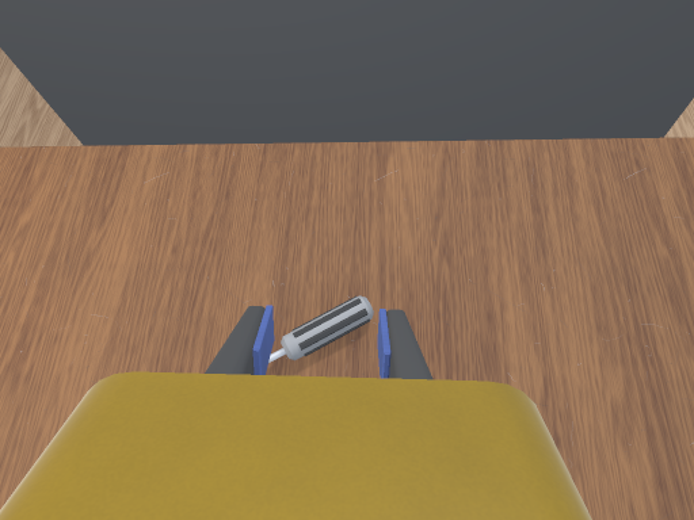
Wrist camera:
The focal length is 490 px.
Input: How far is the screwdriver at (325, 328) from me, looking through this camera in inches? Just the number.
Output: 12.9
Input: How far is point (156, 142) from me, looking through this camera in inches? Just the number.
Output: 36.9
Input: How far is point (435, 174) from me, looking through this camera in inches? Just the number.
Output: 15.7
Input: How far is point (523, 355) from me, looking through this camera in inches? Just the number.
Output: 12.9
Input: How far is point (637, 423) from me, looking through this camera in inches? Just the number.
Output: 12.0
